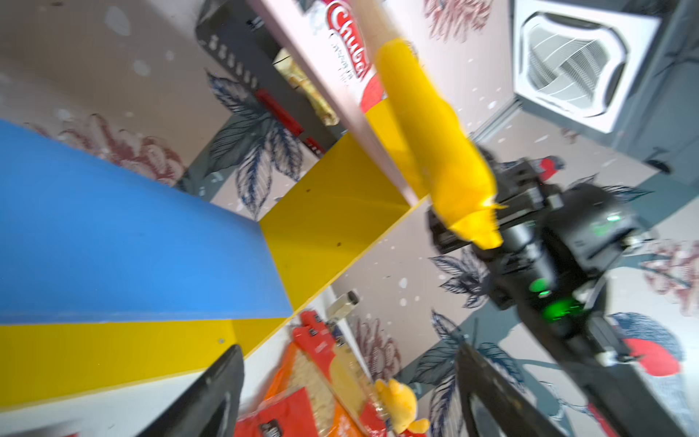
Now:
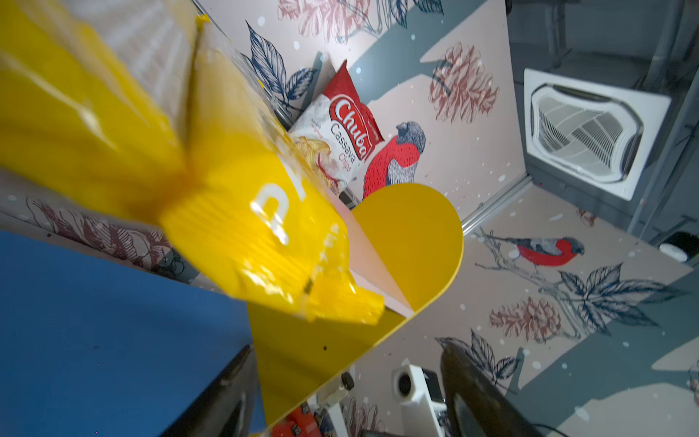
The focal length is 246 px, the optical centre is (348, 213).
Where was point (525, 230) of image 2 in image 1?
[512, 153]
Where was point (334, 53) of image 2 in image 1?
out of view
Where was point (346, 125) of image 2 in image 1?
[343, 35]
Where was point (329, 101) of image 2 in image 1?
[325, 7]
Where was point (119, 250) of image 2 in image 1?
hidden
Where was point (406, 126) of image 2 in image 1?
hidden
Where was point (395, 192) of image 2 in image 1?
hidden
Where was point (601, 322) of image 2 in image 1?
hidden
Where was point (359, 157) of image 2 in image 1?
[357, 75]
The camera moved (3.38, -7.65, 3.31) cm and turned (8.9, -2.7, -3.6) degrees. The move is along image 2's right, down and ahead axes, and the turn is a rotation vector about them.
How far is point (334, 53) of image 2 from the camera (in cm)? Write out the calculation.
Match in image 1: out of view, so can't triangulate
Depth by eye: about 46.6 cm
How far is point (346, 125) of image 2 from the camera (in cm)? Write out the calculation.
Match in image 1: (343, 35)
Lens distortion: small, but non-square pixels can throw off triangulation
Depth by eye: about 45.1 cm
